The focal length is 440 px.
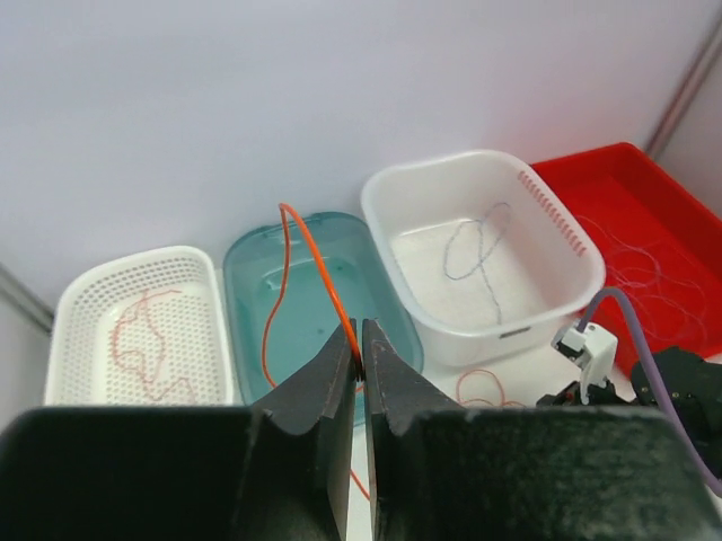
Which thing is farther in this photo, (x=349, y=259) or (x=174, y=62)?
(x=349, y=259)

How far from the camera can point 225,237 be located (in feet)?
2.526

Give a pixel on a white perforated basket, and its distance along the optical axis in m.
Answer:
(135,328), 0.755 m

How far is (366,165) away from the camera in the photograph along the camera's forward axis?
28.67 inches

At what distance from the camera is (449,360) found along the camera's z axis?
2.077 feet

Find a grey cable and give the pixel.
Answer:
(478, 241)

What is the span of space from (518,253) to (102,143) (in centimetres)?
65.7

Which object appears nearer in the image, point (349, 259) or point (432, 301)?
point (432, 301)

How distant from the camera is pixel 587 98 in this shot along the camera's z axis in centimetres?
74.7

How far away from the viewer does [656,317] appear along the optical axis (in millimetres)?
692

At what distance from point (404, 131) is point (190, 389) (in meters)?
0.520

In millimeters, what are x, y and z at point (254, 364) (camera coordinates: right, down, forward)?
(-136, 119, 665)

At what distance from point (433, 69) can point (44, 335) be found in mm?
787

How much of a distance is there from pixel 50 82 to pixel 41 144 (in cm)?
8.9

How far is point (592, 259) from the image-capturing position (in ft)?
1.960

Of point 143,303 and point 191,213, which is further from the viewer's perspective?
point 143,303

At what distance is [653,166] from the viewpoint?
0.810 m

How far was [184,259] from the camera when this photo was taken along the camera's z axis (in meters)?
0.756

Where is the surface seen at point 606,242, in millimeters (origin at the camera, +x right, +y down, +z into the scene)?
(481, -77, 794)
